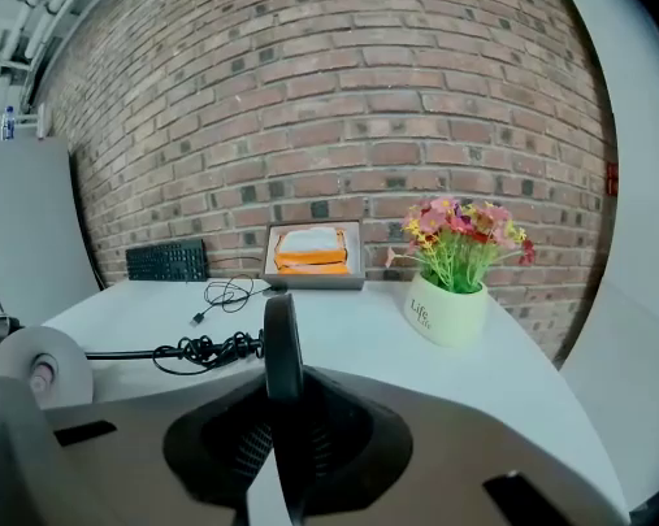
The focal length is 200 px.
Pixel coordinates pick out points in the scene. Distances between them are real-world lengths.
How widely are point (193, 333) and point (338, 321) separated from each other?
0.839 feet

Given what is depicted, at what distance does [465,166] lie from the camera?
15.16 inches

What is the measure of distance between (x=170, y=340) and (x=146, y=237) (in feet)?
1.697

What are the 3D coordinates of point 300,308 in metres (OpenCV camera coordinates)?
(-0.053, 0.086, 0.359)

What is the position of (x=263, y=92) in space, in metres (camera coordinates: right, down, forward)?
(-0.138, -0.403, 0.364)

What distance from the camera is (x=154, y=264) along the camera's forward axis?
0.504 metres

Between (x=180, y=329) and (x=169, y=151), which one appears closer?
(x=180, y=329)

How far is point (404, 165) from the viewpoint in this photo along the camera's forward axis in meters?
0.401

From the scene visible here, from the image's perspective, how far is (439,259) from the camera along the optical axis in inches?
9.22

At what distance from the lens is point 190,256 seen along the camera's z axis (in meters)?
0.485

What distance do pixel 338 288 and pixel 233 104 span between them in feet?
1.679

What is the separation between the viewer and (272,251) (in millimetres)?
381

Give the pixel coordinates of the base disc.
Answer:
[20,355]

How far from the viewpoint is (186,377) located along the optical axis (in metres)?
0.186

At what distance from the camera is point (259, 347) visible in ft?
0.679

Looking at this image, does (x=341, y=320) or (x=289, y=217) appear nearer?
(x=341, y=320)

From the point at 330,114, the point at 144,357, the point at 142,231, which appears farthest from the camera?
the point at 142,231

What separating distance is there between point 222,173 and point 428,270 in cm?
50.1
